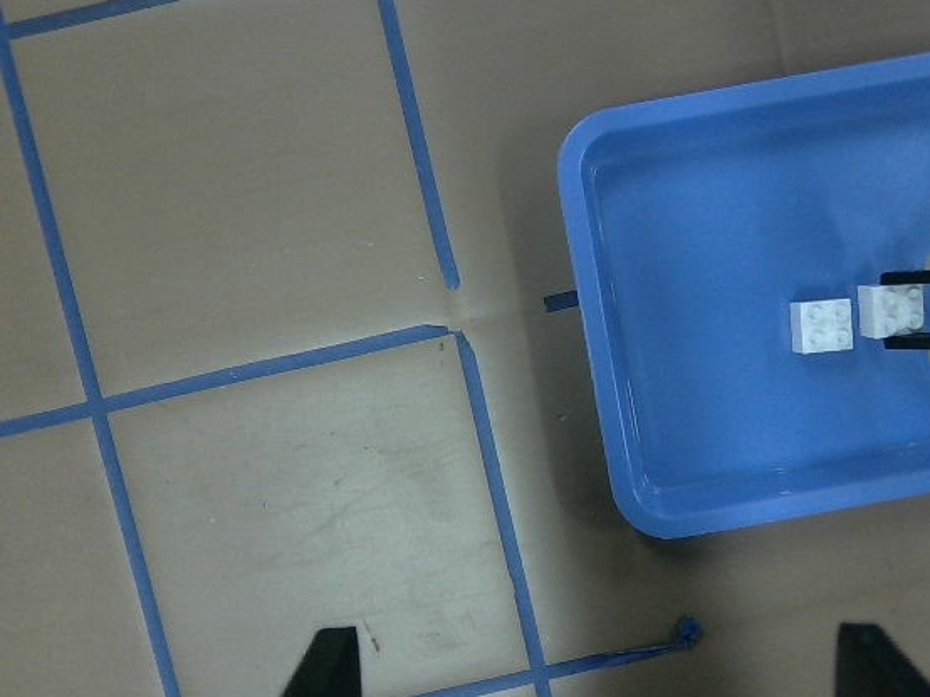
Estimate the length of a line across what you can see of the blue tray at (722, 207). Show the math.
Physical size: about 26.4 cm
Edges: (809, 74), (882, 499)
Size in pixels = sqrt((882 - 809)^2 + (499 - 74)^2) = 431 px
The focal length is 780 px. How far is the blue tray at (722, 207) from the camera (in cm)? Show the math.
Distance = focal length * physical size / size in pixels = 780 * 26.4 / 431 = 47.8 cm
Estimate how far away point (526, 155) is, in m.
0.495
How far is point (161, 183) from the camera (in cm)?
49.1
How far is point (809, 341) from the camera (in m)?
0.485
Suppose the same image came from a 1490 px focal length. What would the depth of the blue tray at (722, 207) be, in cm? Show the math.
Distance = focal length * physical size / size in pixels = 1490 * 26.4 / 431 = 91.3 cm
